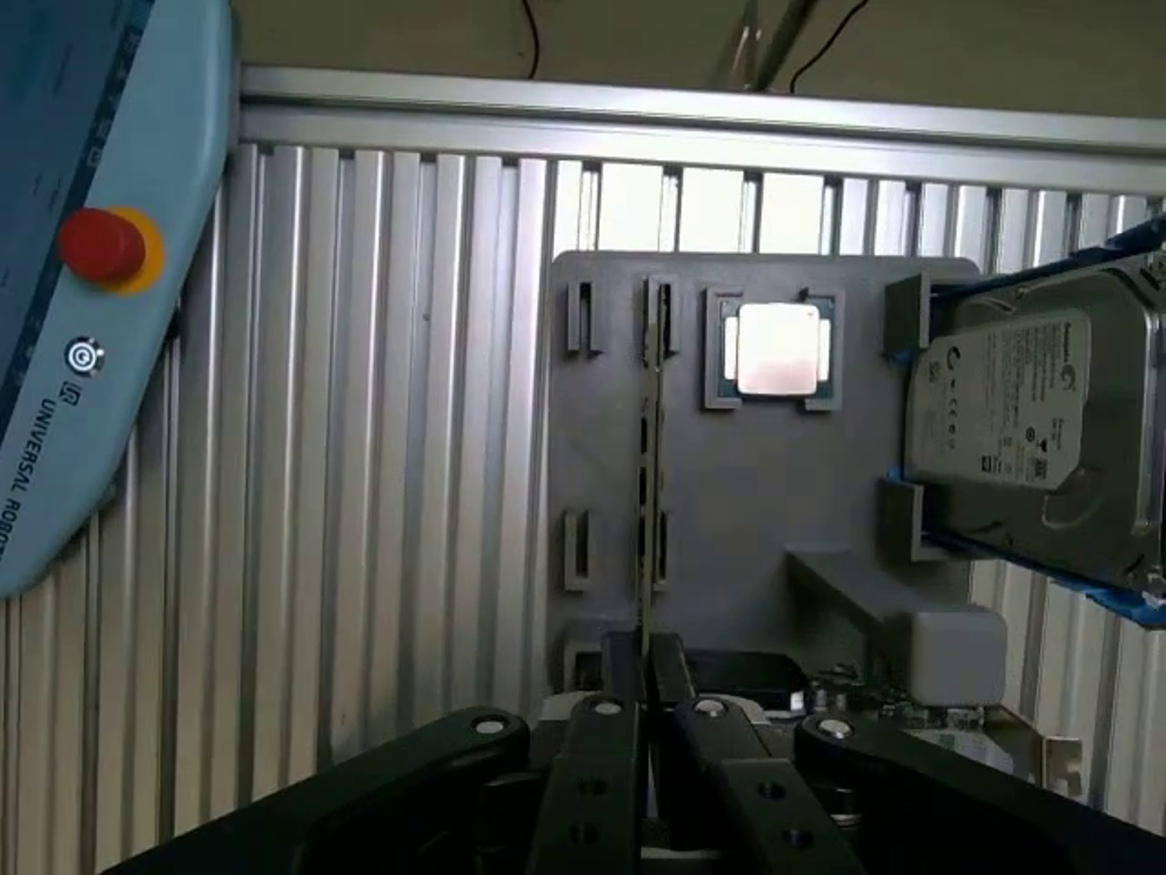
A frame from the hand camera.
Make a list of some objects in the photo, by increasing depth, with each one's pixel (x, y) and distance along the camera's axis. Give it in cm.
1. silver hard drive: [1035, 411], 24.7 cm
2. silver CPU chip: [775, 349], 33.1 cm

